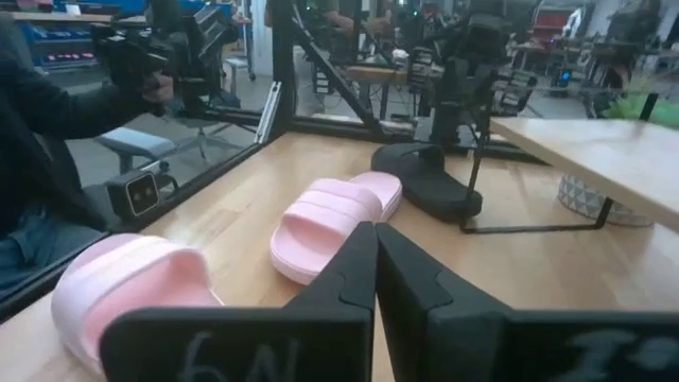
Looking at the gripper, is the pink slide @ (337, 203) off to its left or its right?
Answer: Left for the pink slide @ (337, 203).
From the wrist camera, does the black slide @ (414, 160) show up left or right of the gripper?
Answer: Right, judging by the image.
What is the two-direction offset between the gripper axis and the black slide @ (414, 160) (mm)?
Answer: It's 106 mm right and 87 mm down in the gripper's frame.
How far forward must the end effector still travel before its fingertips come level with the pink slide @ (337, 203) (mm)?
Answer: About 246 mm along the axis.
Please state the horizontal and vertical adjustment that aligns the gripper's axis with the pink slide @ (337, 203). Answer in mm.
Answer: To center the pink slide @ (337, 203) on the tool axis, the gripper moves 12 mm left and 86 mm down.
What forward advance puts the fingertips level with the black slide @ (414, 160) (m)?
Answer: Around 0.421 m to go.
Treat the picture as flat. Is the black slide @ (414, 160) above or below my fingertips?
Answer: The black slide @ (414, 160) appears above the fingertips in the picture.
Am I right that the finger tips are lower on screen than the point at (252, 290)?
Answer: No.
